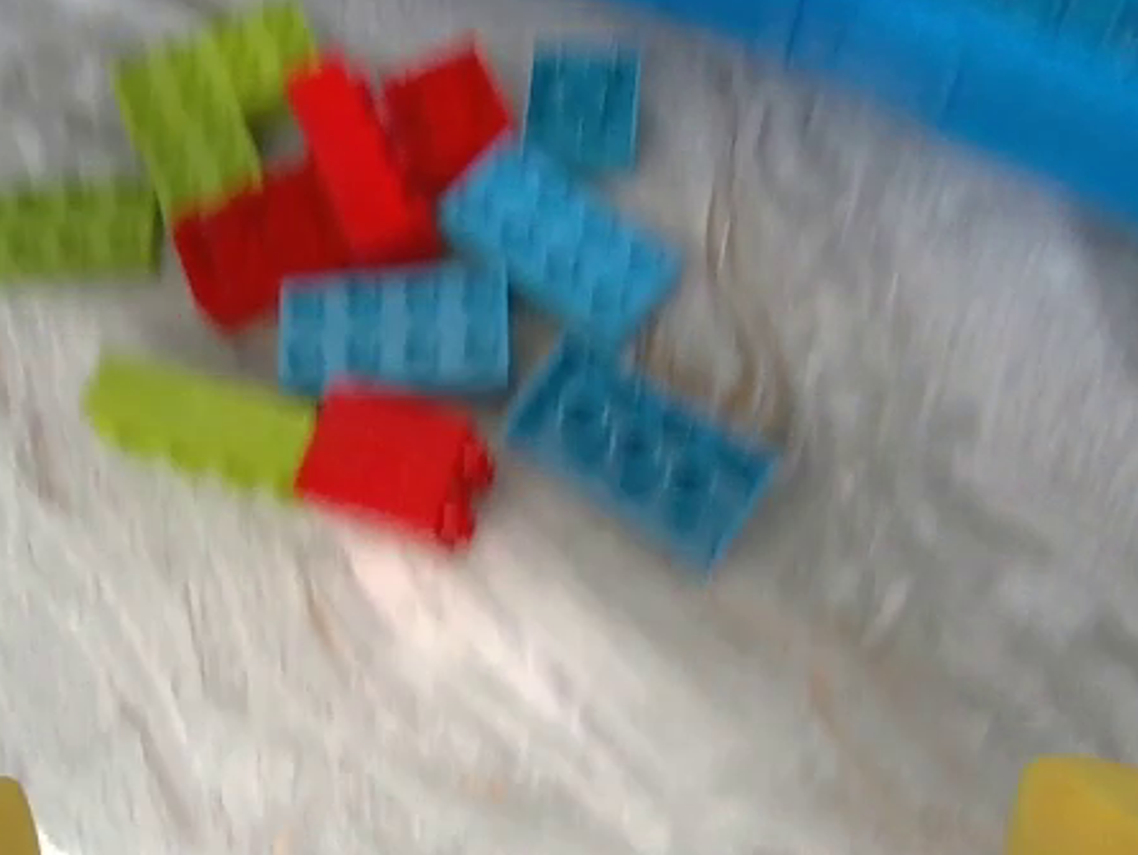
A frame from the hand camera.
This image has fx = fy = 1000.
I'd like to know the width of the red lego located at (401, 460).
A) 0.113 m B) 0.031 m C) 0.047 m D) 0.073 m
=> B) 0.031 m
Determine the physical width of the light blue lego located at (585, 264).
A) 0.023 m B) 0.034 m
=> B) 0.034 m
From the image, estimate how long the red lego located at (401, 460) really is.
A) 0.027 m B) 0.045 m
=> B) 0.045 m
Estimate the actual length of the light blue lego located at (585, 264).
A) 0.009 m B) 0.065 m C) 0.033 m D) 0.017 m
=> B) 0.065 m
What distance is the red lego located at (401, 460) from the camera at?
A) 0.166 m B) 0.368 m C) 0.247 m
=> C) 0.247 m
